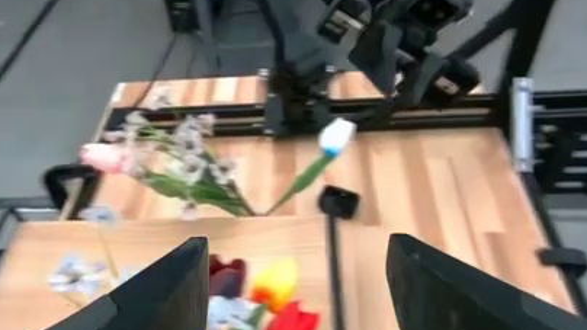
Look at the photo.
The point at 154,183 is how far from the camera (centimetres)? 51.2 centimetres or so.
Tell me which of the point at 25,73 and the point at 377,303 is more distant from the lens. I'd go with the point at 25,73.
What is the depth value of the point at 237,143 (centimetres)? It's roughly 88.7 centimetres from the lens.
